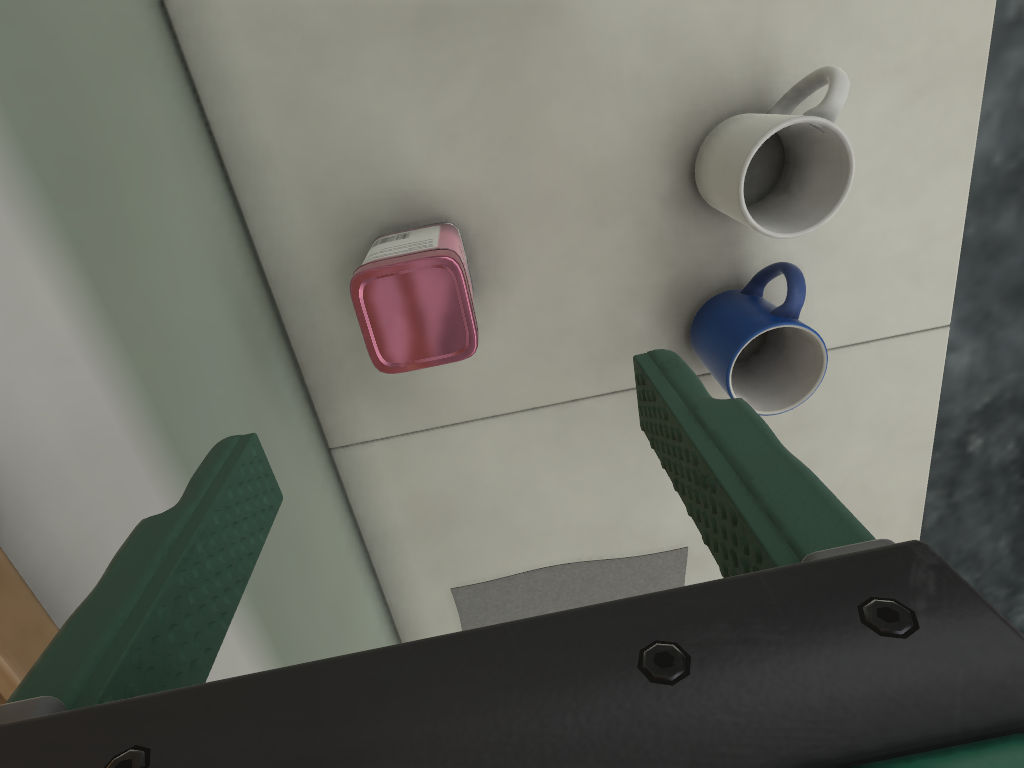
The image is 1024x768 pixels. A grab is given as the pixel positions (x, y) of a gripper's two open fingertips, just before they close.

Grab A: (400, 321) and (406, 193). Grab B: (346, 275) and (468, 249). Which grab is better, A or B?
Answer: B

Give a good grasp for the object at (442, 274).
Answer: [[344, 274], [471, 251]]

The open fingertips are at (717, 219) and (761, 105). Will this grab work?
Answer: Yes

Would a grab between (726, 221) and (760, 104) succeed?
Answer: Yes

